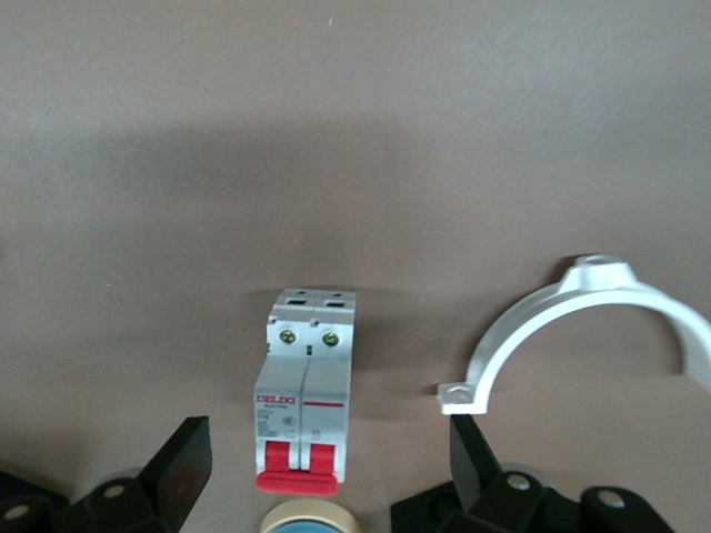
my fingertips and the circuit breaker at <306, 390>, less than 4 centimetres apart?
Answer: Yes.
